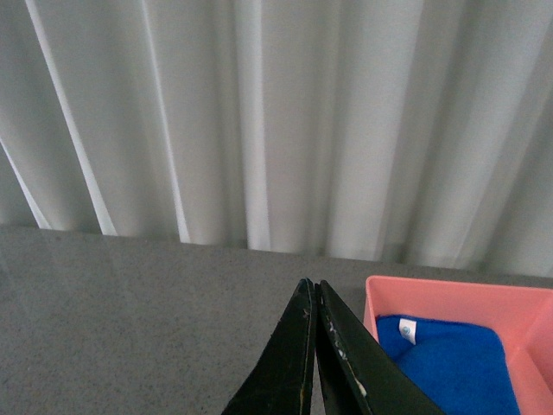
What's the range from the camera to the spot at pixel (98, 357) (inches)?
18
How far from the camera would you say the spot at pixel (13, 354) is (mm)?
466
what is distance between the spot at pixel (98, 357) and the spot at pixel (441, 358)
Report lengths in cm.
45
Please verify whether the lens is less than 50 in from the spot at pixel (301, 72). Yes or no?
yes
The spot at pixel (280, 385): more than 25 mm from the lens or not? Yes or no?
yes
